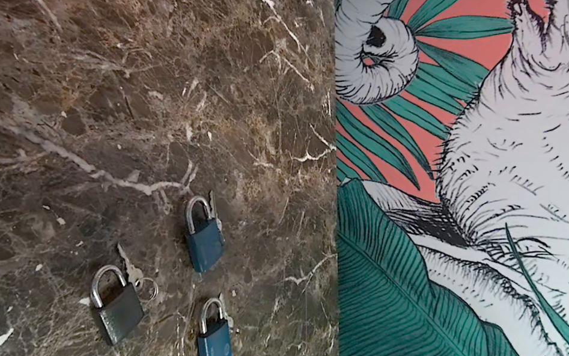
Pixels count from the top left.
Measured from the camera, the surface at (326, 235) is 66.6 cm away.
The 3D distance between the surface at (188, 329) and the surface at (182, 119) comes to 17.7 cm.
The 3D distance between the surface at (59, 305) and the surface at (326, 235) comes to 45.7 cm.
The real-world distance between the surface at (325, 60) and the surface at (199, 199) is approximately 40.5 cm.
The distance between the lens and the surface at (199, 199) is 37.4 cm.
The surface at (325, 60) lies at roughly 69.0 cm from the camera.
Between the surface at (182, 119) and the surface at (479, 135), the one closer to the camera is the surface at (182, 119).
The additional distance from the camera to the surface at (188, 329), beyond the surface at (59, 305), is 10.7 cm.
